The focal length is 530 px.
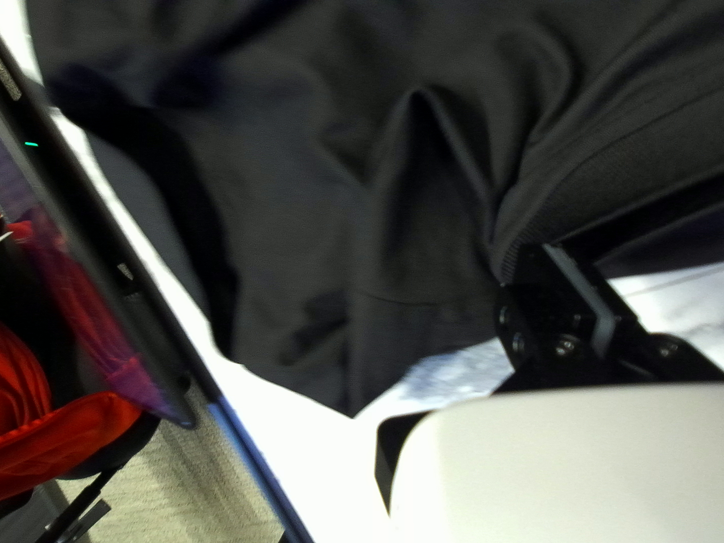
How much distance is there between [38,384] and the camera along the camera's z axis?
2.639ft

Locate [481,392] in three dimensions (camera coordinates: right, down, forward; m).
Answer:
(0.064, 0.065, 0.287)

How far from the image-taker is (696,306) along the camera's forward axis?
244mm

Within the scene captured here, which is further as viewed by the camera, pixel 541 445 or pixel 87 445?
pixel 87 445

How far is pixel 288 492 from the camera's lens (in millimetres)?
355

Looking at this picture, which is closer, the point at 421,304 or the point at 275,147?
the point at 421,304

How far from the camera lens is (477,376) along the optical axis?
0.286 meters

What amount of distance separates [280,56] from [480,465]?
0.663ft

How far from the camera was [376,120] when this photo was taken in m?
0.225

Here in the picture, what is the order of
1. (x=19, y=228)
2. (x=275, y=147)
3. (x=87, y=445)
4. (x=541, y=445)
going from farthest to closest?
(x=87, y=445)
(x=19, y=228)
(x=275, y=147)
(x=541, y=445)

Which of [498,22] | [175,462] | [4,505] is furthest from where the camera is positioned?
[175,462]

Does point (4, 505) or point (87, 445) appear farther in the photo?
point (4, 505)

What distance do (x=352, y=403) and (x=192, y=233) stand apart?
0.117 meters

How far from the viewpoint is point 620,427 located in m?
0.073

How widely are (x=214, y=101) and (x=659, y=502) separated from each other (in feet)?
0.788

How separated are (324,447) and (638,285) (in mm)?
202

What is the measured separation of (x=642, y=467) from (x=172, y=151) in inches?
9.91

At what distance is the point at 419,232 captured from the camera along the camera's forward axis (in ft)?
0.737

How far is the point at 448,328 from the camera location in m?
0.235

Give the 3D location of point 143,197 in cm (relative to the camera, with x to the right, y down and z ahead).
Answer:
(-11.0, -3.7, 26.1)

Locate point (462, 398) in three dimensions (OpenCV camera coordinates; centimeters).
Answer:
(5.4, 6.9, 29.2)

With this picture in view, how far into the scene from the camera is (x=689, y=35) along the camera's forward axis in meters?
0.183

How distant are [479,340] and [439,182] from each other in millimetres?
74
